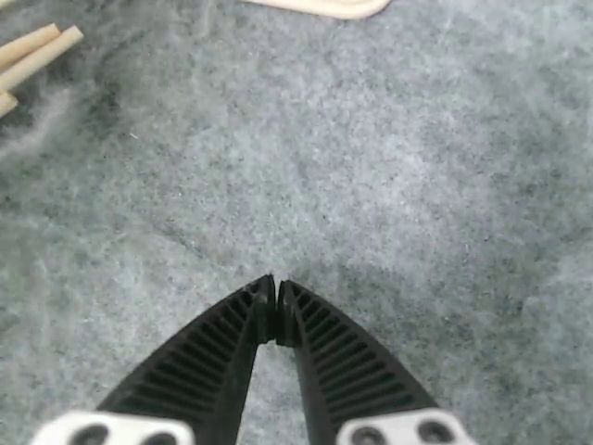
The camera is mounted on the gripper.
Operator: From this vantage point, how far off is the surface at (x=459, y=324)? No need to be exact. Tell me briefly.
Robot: The surface at (x=459, y=324) sits about 14 centimetres away.
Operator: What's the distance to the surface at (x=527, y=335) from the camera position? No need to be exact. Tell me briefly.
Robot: About 14 centimetres.
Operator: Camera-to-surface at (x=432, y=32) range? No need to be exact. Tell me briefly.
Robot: 15 centimetres.
